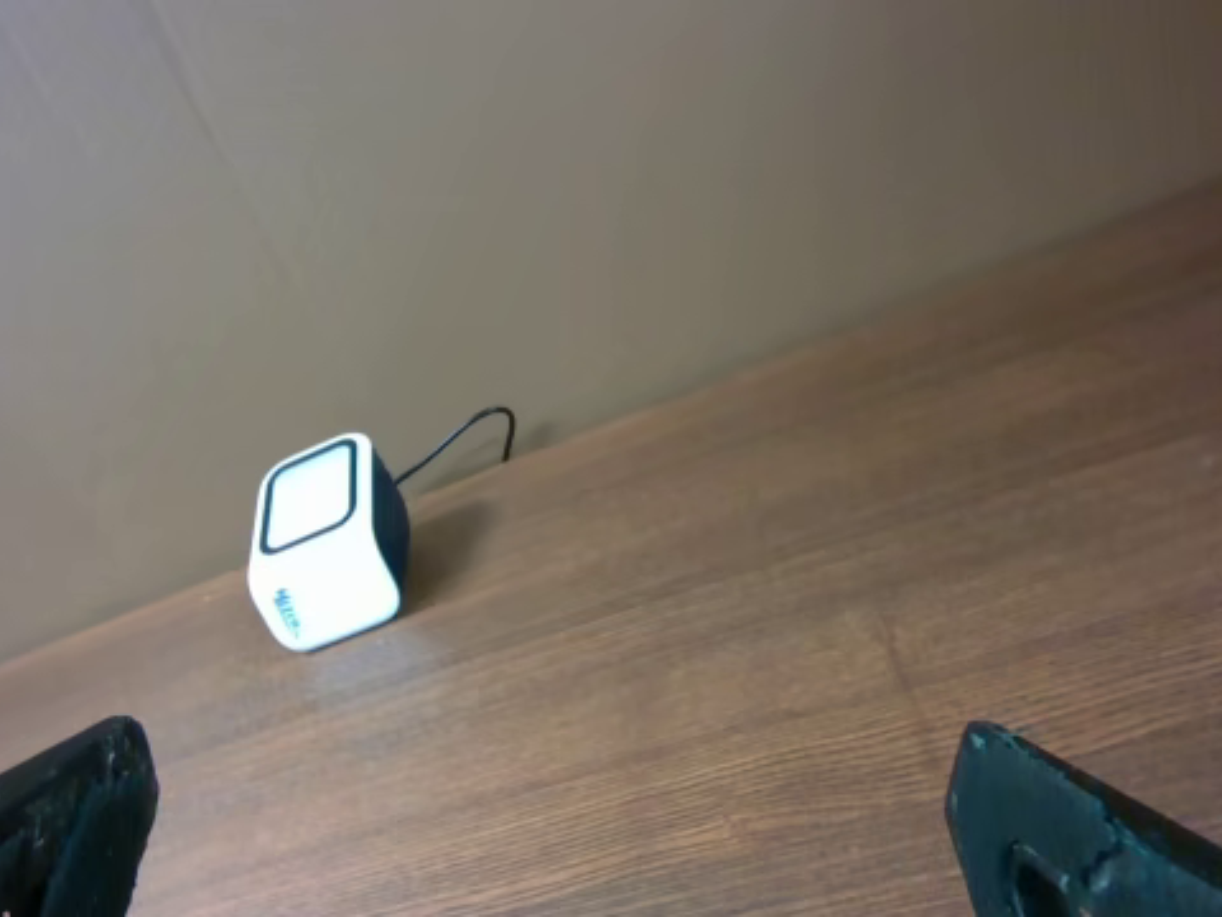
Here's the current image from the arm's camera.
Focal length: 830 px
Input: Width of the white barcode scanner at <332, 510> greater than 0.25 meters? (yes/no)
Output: no
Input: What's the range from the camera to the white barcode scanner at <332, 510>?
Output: 522 millimeters
